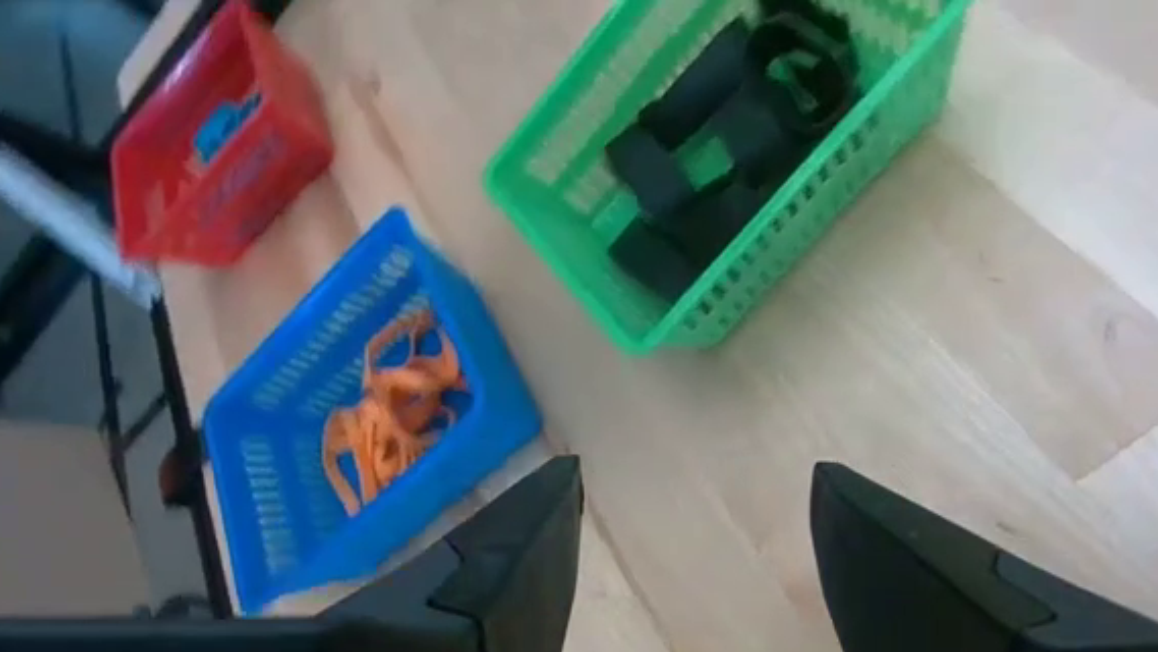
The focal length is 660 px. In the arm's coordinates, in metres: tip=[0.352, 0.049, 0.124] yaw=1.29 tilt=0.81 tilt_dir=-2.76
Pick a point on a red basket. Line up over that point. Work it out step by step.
Red basket: at (200, 200)
Going straight down, the gripper lands at: (884, 512)
Offset right in the image ≈ -0.361 m
Offset up in the image ≈ 0.185 m
Image right, in the arm's axes = (cos(yaw), sin(yaw)) = (cos(1.29), sin(1.29)) = (0.277, 0.961)
Image up, in the arm's axes = (-sin(yaw), cos(yaw)) = (-0.961, 0.277)
Move = offset right · image right + offset up · image up = -0.361 · (0.277, 0.961) + 0.185 · (-0.961, 0.277) = (-0.278, -0.296) m
Goal = tip + move = (0.352, 0.049) + (-0.278, -0.296) = (0.074, -0.247) m
Distance to move = √((-0.278)² + (-0.296)²) = 0.406 m
Lined up to begin with (within 0.02 m)? 0.406 ≥ 0.02, so no
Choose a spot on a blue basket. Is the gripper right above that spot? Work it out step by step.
Blue basket: at (273, 457)
Going straight down, the gripper lands at: (884, 512)
Offset right in the image ≈ -0.281 m
Offset up in the image ≈ 0.030 m
Image right, in the arm's axes = (cos(yaw), sin(yaw)) = (cos(1.29), sin(1.29)) = (0.277, 0.961)
Image up, in the arm's axes = (-sin(yaw), cos(yaw)) = (-0.961, 0.277)
Move = offset right · image right + offset up · image up = -0.281 · (0.277, 0.961) + 0.030 · (-0.961, 0.277) = (-0.107, -0.262) m
Goal = tip + move = (0.352, 0.049) + (-0.107, -0.262) = (0.245, -0.213) m
Distance to move = √((-0.107)² + (-0.262)²) = 0.283 m
Lined up (within 0.02 m)? 0.283 ≥ 0.02, so no
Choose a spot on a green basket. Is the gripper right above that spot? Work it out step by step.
Green basket: at (558, 192)
Going straight down, the gripper lands at: (884, 512)
Offset right in the image ≈ -0.112 m
Offset up in the image ≈ 0.131 m
Image right, in the arm's axes = (cos(yaw), sin(yaw)) = (cos(1.29), sin(1.29)) = (0.277, 0.961)
Image up, in the arm's axes = (-sin(yaw), cos(yaw)) = (-0.961, 0.277)
Move = offset right · image right + offset up · image up = -0.112 · (0.277, 0.961) + 0.131 · (-0.961, 0.277) = (-0.157, -0.071) m
Goal = tip + move = (0.352, 0.049) + (-0.157, -0.071) = (0.195, -0.022) m
Distance to move = √((-0.157)² + (-0.071)²) = 0.172 m
Lined up (within 0.02 m)? 0.172 ≥ 0.02, so no
